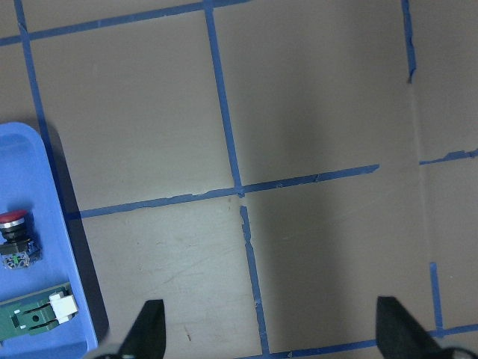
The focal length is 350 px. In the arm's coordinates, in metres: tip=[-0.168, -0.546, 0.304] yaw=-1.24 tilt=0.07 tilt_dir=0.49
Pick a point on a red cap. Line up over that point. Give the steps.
Red cap: pixel (12, 216)
Going straight down, the gripper lands at: (254, 212)
Gap right in the image ≈ -0.307 m
Gap up in the image ≈ 0.007 m
Image right, in the arm's axes = (cos(yaw), sin(yaw)) = (cos(-1.24), sin(-1.24)) = (0.325, -0.946)
Image up, in the arm's axes = (-sin(yaw), cos(yaw)) = (0.946, 0.325)
Move = gap right × image right + gap up × image up = -0.307 × (0.325, -0.946) + 0.007 × (0.946, 0.325) = (-0.093, 0.293) m
Goal = tip + move = (-0.168, -0.546) + (-0.093, 0.293) = (-0.261, -0.253) m
Distance to move = √((-0.093)² + 0.293²) = 0.307 m
Lined up before moving (within 0.02 m)? 0.307 ≥ 0.02, so no
